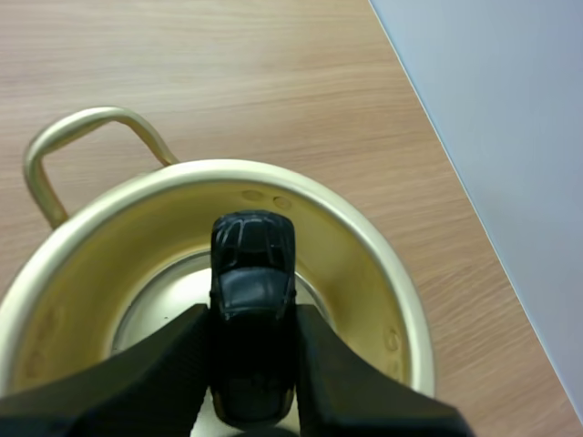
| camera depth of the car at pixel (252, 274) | 0.107 meters. |
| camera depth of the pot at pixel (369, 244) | 0.158 meters. |
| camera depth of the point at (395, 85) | 0.297 meters. |
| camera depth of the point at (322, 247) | 0.184 meters. |
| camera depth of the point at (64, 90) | 0.236 meters. |
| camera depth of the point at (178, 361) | 0.085 meters. |
